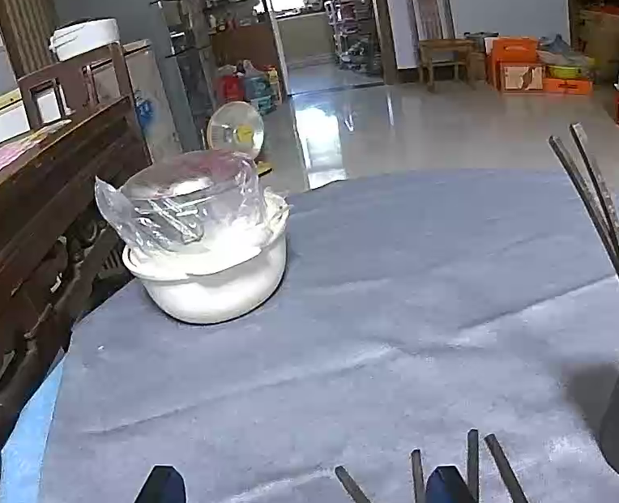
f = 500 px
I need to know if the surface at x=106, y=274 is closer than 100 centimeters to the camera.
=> yep
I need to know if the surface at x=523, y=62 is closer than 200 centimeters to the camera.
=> nope
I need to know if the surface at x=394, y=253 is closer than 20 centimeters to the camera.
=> nope
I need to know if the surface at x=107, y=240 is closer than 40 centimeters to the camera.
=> nope
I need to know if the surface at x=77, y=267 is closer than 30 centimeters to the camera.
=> nope
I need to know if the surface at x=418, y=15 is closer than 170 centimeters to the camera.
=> nope
